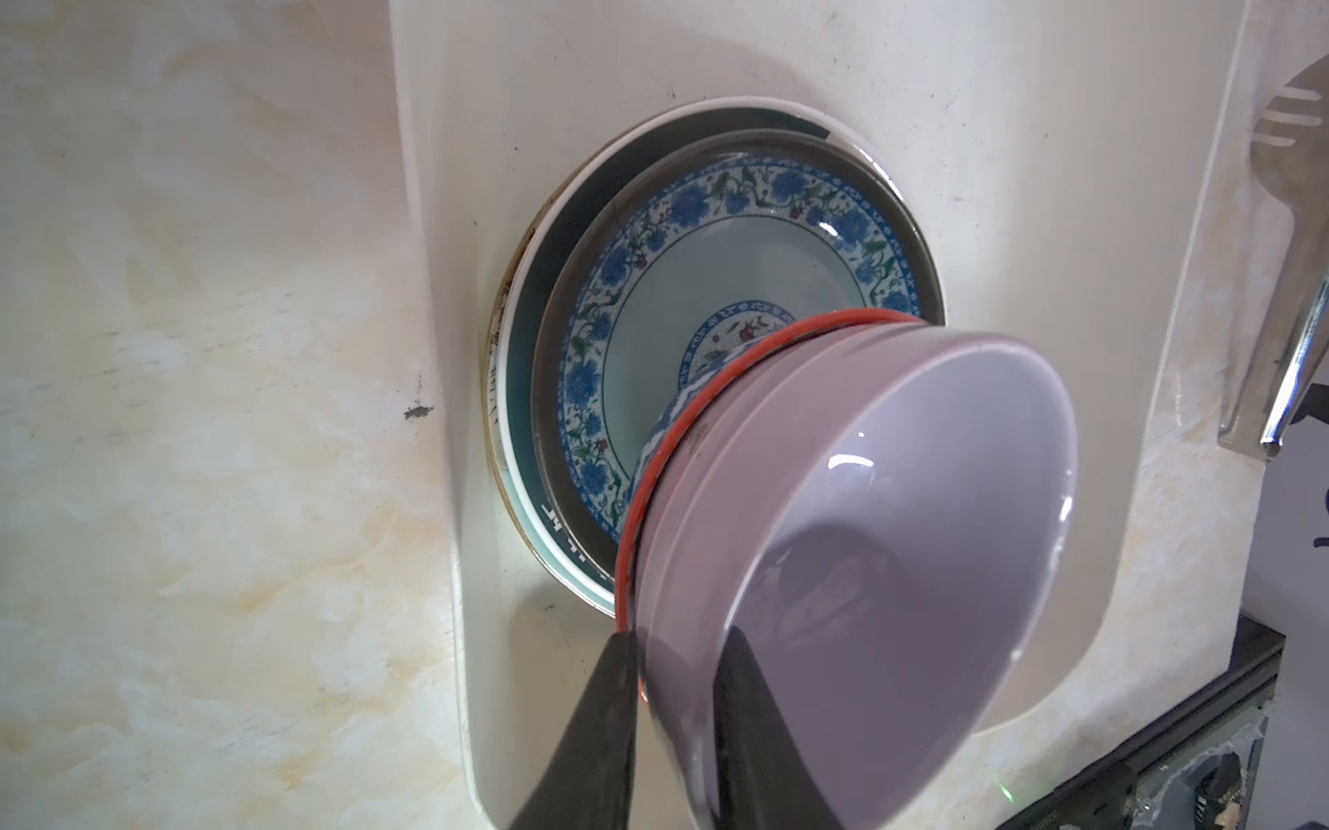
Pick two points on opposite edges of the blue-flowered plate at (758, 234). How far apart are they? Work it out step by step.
True span: about 14.8 cm
Edge pixels: (534, 434), (886, 180)
Apparent span = sqrt((886 - 534)^2 + (434 - 180)^2) = 434 px
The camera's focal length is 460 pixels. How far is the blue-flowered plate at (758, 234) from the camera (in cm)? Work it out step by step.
Distance = focal length * true span / apparent span = 460 * 14.8 / 434 = 15.7 cm
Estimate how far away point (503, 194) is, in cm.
16.5
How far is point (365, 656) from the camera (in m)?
0.184
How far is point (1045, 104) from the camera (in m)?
0.227
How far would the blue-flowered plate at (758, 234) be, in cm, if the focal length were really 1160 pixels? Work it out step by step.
Distance = focal length * true span / apparent span = 1160 * 14.8 / 434 = 39.6 cm
